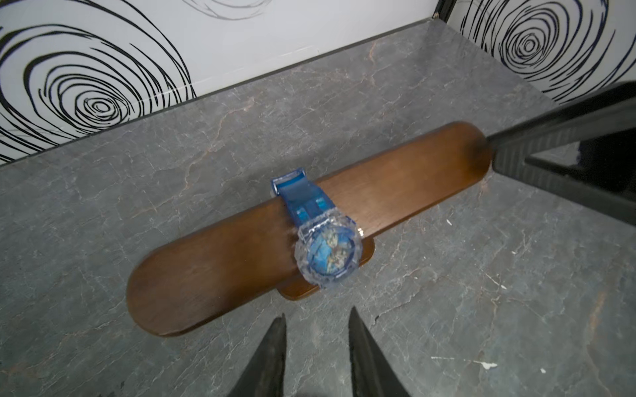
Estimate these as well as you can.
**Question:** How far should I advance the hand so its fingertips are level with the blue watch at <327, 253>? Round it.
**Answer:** 3 centimetres

